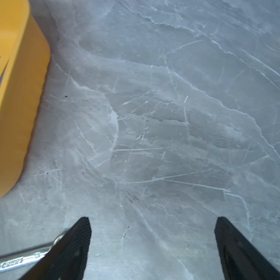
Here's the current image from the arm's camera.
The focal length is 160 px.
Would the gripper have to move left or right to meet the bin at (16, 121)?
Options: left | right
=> left
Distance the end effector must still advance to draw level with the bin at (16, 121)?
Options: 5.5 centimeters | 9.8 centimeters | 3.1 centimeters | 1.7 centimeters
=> 9.8 centimeters
